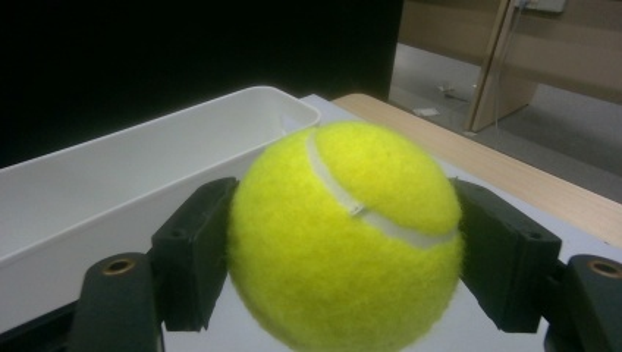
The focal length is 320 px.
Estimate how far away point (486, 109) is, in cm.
164.4
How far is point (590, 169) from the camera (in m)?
1.45
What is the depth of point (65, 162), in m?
0.23
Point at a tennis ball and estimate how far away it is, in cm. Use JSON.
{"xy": [346, 242], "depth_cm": 6.9}
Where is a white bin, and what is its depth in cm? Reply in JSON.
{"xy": [90, 197], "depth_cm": 25.0}
